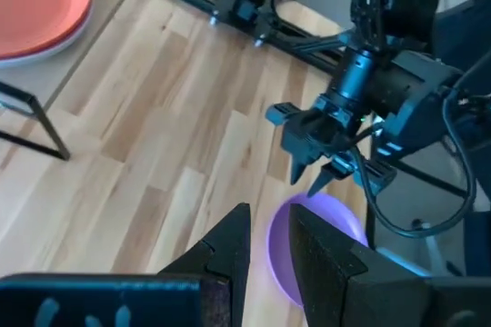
Operator: At what distance from the camera does the orange plate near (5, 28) appear (inches)? A rough figure will do.
Robot: about 11 inches
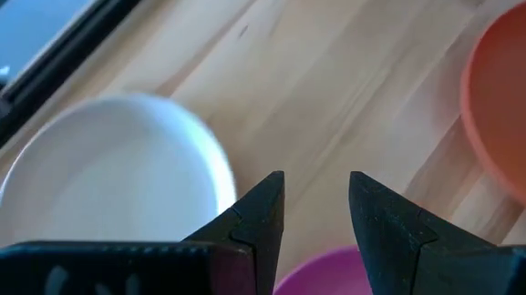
Operator: At what distance from the camera does the round white plate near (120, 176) appear (inches)? A rough figure will do.
Robot: about 11 inches
